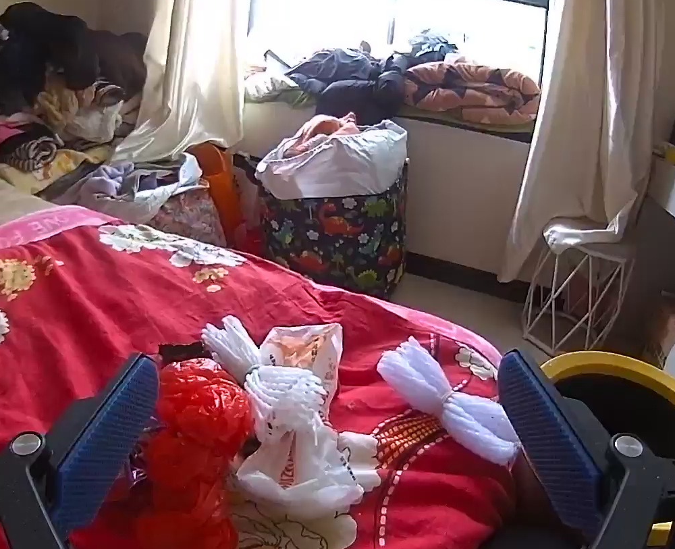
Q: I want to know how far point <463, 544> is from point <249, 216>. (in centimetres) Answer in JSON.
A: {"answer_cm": 171.3}
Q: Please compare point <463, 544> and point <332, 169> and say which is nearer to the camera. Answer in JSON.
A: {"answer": "point <463, 544>"}
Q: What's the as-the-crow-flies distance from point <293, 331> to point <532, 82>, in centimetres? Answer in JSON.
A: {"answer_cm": 144.9}
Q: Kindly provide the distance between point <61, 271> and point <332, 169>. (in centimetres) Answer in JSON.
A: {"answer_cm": 89.5}
